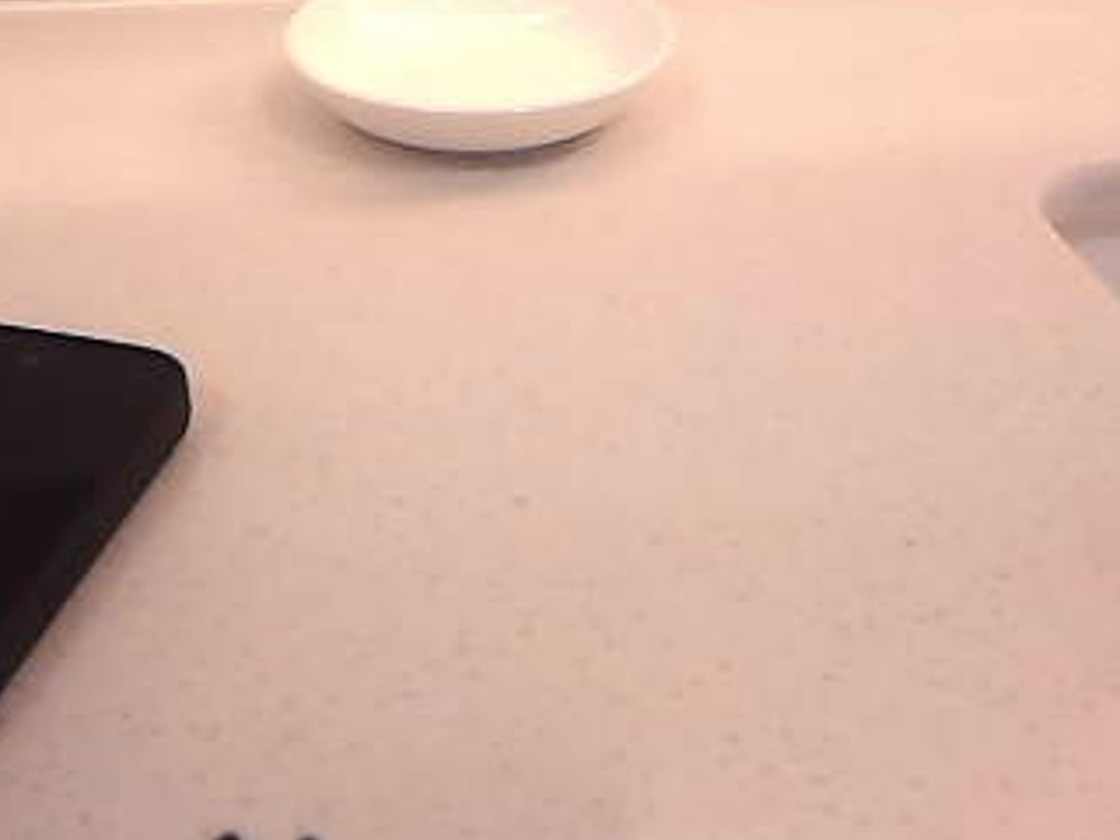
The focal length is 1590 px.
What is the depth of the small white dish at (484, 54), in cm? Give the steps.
Physical size ≈ 9.7 cm
Edge pixels: (288, 61), (666, 61)
Size in the image = 666 − 288 = 378 px
Depth = focal length × physical size / size in the image = 1590 × 9.7 / 378 = 40.8 cm
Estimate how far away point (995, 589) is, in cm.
25.9
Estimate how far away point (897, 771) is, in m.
0.226
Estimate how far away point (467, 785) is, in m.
0.224
